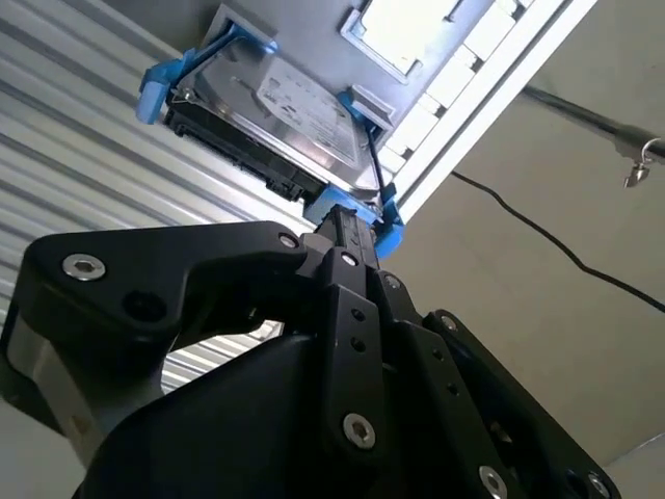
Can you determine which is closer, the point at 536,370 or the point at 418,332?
the point at 418,332

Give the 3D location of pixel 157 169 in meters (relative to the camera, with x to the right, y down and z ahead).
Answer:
(-0.139, -0.062, 0.329)

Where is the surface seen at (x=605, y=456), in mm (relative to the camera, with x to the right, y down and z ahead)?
(1515, 1154, 2243)

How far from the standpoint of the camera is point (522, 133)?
115.3cm

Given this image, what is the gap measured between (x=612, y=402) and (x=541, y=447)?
2.348 m

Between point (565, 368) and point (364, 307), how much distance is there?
199.7cm

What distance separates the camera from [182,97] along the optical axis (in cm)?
15.0

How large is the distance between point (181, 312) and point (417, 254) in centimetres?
134.4

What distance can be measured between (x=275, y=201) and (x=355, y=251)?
0.222m

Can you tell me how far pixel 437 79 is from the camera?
11.58 inches

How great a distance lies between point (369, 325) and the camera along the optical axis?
94mm

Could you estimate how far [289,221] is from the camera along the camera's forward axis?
1.177 feet

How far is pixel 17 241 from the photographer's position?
1.186 ft

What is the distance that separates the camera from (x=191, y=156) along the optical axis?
324mm

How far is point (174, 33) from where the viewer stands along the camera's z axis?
27.6 centimetres

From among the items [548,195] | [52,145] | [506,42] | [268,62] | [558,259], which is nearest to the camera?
[268,62]

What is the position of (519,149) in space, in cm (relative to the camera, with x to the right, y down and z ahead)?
(54.3, -28.3, 117.8)

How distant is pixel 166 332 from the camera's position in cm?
6.9

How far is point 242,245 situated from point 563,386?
212.0 centimetres

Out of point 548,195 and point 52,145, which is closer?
point 52,145

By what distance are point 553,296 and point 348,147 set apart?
5.078 feet

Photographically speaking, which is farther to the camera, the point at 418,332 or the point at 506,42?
the point at 506,42

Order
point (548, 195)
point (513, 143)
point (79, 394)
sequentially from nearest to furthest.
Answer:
point (79, 394), point (513, 143), point (548, 195)
